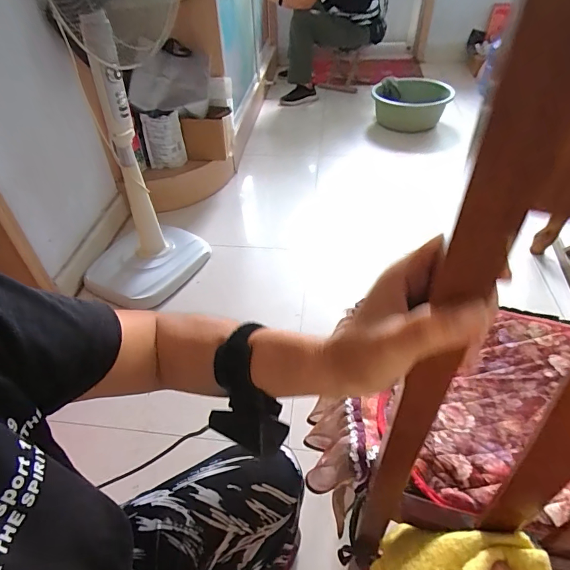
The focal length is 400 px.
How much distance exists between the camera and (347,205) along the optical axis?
7.431 ft

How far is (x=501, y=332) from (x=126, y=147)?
1.025 metres

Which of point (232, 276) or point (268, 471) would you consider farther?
point (232, 276)

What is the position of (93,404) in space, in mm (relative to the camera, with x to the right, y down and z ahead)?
(-497, 310, 996)

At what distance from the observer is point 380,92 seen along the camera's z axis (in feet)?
6.987

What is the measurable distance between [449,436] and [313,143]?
1914 millimetres

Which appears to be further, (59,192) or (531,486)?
(59,192)

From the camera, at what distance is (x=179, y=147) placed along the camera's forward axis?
157.5 cm

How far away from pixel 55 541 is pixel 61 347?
4.81 inches

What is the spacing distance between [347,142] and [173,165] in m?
0.972

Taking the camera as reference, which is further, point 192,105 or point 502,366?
point 192,105

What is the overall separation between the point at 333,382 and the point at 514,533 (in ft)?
0.803

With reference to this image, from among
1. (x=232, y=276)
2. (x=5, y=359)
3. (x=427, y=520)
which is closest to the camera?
(x=5, y=359)

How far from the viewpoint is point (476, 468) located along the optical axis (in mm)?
479

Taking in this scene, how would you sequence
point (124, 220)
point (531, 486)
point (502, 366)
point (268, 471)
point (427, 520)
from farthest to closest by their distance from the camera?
point (124, 220) → point (502, 366) → point (268, 471) → point (427, 520) → point (531, 486)

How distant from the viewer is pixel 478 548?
1.165 ft

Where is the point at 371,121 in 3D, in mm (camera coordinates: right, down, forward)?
(447, -854, 2187)

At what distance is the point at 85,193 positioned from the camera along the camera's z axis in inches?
53.23

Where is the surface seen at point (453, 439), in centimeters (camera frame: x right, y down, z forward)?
(21.6, 20.0, 51.9)

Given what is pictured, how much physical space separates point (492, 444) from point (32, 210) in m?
1.387

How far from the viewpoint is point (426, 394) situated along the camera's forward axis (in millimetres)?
257

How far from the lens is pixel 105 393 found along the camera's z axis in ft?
1.151

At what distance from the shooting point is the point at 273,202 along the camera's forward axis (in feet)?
7.397
